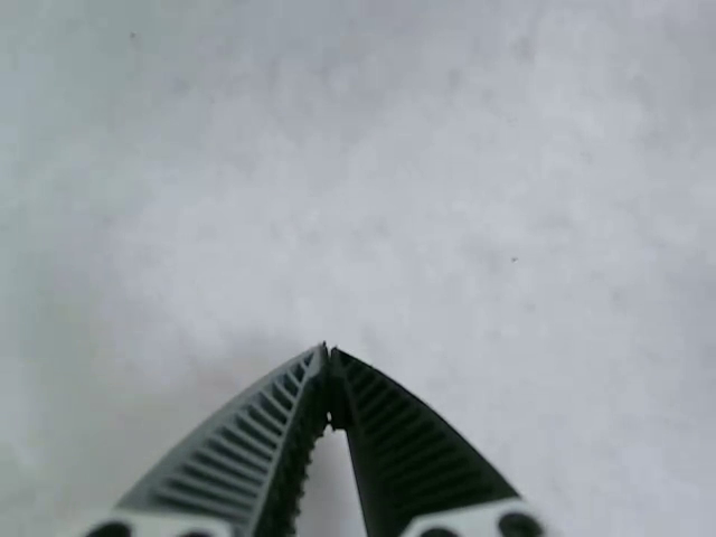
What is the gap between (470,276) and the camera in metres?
0.14

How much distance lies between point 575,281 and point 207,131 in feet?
0.36

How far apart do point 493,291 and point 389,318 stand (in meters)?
0.03

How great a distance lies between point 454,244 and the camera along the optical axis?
137 mm

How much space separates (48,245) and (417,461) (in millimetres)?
121

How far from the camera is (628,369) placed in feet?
0.43

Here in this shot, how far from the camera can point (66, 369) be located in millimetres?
146

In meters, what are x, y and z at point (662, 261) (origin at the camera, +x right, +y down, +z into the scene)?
(0.082, 0.000, 0.132)

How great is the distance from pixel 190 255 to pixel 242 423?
6.0 cm

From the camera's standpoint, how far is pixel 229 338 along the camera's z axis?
141mm

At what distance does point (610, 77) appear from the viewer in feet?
0.44

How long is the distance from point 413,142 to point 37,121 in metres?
0.11

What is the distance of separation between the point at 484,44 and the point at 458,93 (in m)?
0.01

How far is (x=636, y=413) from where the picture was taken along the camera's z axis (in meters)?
0.13

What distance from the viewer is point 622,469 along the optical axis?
129 millimetres

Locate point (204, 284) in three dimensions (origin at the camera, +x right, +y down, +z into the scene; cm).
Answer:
(-4.0, 0.6, 14.3)

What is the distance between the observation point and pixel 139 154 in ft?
0.48

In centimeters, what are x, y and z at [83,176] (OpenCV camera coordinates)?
(-7.6, -2.5, 14.9)
